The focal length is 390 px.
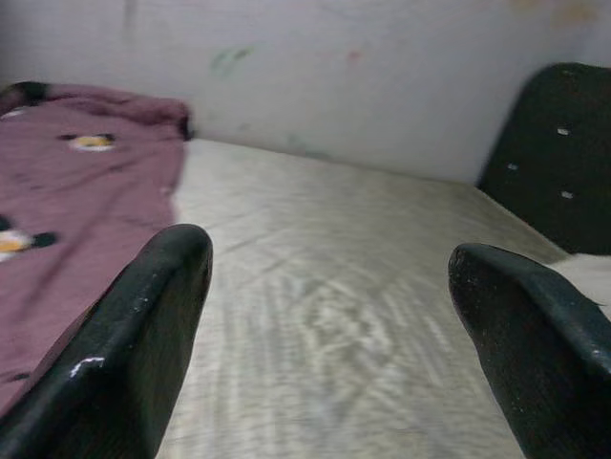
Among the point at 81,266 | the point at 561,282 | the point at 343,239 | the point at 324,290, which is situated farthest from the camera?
the point at 343,239

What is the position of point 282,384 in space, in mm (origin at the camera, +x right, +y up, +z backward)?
(-36, -224, -548)

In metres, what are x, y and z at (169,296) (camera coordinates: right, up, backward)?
(-0.025, -0.013, -0.072)

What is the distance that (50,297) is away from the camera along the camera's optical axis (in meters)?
0.545

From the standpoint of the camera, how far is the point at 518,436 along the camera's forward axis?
0.074 m

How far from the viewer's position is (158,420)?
7.3cm

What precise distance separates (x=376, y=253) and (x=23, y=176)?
803mm

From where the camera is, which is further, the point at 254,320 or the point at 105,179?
the point at 105,179

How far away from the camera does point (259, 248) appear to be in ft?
2.766

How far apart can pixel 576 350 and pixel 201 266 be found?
76 mm

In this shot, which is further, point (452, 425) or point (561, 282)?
point (452, 425)

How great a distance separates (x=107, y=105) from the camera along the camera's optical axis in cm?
120.4

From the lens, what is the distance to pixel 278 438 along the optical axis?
47.8 centimetres

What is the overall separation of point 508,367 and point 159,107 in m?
1.321

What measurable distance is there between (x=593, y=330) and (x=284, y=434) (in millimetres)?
493

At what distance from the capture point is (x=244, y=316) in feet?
2.137

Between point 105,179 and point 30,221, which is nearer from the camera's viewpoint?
point 30,221

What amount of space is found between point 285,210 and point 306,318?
0.413m

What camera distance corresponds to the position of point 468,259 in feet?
0.304

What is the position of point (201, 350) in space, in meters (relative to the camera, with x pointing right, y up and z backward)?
(-0.154, -0.181, -0.566)

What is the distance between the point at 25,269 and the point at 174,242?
25.48 inches

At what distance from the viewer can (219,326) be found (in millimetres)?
616

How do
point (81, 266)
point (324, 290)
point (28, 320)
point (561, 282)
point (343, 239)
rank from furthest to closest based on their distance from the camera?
point (343, 239), point (324, 290), point (81, 266), point (28, 320), point (561, 282)
